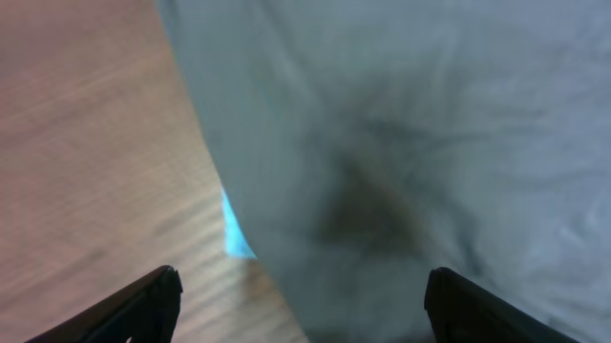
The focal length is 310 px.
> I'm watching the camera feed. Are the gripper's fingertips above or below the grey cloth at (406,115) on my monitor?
below
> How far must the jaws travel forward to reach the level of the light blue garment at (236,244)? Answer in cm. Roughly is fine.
7 centimeters
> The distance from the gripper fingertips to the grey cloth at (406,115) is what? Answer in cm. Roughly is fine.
12 centimeters
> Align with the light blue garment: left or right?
left
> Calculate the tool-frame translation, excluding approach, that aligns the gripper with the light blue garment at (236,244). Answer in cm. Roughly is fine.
4 centimeters left / 4 centimeters down
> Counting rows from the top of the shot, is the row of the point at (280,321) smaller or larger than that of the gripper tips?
larger
